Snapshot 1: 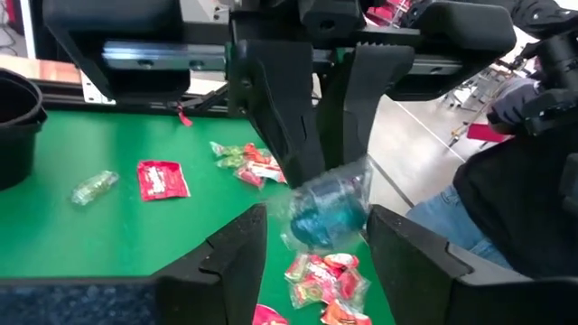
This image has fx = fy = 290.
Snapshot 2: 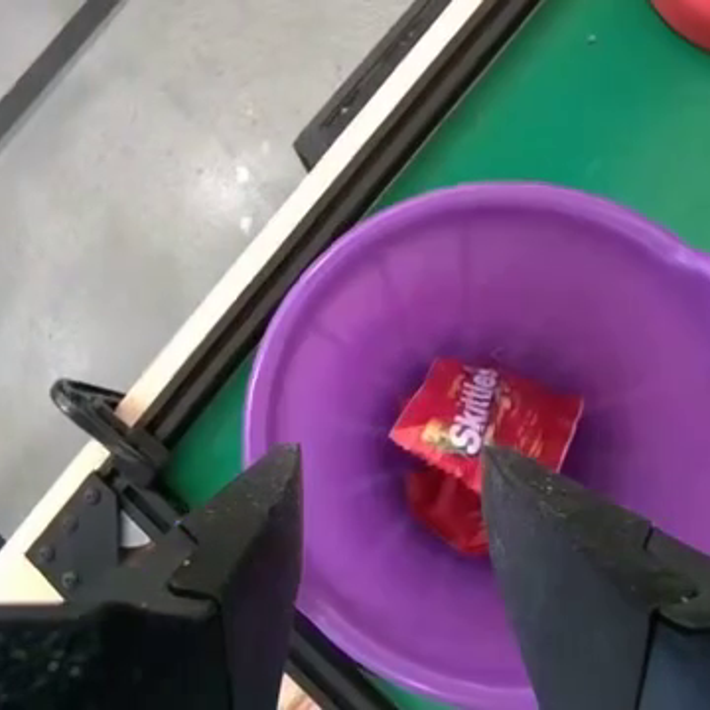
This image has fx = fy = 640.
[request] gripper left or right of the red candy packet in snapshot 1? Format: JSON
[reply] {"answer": "right"}
